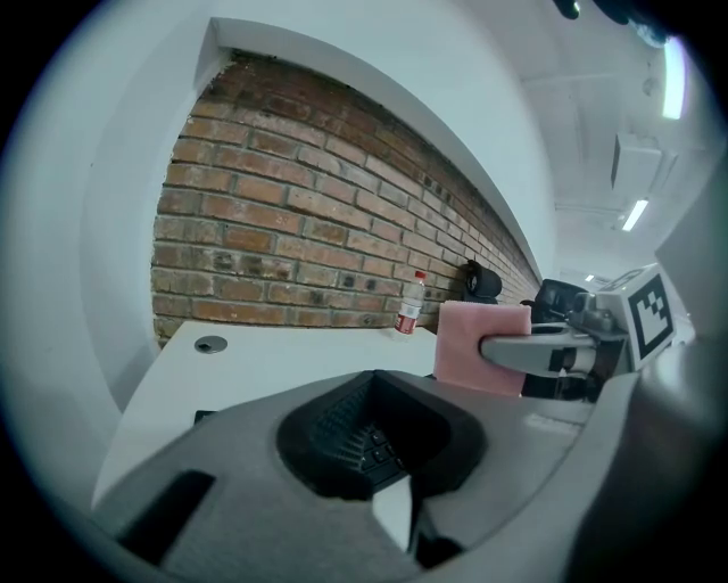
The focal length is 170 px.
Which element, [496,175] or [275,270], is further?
[496,175]

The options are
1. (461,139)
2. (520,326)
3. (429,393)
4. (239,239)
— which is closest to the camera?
(429,393)

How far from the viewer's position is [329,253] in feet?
1.455

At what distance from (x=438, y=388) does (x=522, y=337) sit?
11.8 cm

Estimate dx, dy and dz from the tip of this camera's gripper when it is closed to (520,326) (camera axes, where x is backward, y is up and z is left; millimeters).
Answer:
(-21, 18, -137)

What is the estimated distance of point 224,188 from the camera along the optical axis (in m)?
0.277

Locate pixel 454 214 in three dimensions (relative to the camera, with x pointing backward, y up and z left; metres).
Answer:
(-0.670, 0.328, -0.375)

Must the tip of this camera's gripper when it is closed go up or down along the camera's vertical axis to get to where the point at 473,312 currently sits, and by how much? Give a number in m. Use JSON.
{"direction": "up", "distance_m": 0.030}

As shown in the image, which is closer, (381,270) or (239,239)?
(239,239)

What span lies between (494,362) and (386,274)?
1.453 ft

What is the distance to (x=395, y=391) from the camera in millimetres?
85

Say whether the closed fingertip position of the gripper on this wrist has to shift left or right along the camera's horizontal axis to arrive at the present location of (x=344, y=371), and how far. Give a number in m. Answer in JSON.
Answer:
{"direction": "left", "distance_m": 0.057}

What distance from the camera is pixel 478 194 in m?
0.736

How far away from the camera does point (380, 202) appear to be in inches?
18.92

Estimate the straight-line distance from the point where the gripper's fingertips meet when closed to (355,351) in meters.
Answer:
0.323

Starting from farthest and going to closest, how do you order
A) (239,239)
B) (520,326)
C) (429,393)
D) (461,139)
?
1. (461,139)
2. (239,239)
3. (520,326)
4. (429,393)

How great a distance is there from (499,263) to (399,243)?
100.5 cm

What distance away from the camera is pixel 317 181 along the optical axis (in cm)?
37.8

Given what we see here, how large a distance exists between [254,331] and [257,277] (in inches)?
5.17

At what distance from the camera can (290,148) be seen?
32.1 centimetres

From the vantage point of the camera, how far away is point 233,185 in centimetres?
28.5

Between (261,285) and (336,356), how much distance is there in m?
0.247

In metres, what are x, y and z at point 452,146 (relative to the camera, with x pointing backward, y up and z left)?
(-0.439, 0.478, -0.278)

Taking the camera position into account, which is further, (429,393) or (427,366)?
(427,366)

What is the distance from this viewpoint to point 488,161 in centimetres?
46.6

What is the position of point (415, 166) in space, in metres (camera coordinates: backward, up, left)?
(-0.508, 0.425, -0.163)

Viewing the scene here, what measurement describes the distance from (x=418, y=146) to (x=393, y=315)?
0.623 m
